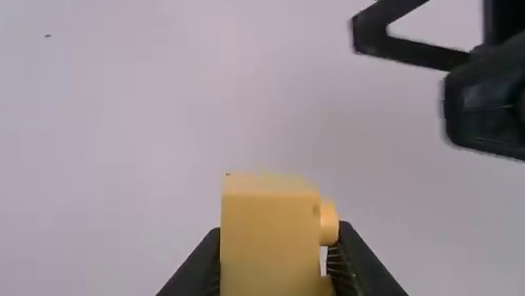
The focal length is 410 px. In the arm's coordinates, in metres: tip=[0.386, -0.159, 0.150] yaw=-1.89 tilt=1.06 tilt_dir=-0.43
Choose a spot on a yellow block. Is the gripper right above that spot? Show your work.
Yellow block: at (270, 263)
Where the gripper would land: (280, 247)
Error right in the picture ≈ -0.005 m
Error up in the picture ≈ -0.008 m
Picture right, in the arm's axes = (cos(yaw), sin(yaw)) = (cos(-1.89), sin(-1.89)) = (-0.314, -0.949)
Picture up, in the arm's axes = (-sin(yaw), cos(yaw)) = (0.949, -0.314)
Move = error right × picture right + error up × picture up = -0.005 × (-0.314, -0.949) + (-0.008) × (0.949, -0.314) = (-0.006, 0.007) m
Goal = tip + move = (0.386, -0.159) + (-0.006, 0.007) = (0.380, -0.152) m
Distance to move = √((-0.006)² + 0.007²) = 0.009 m
Lined up (within 0.02 m)? 0.009 < 0.02, so yes
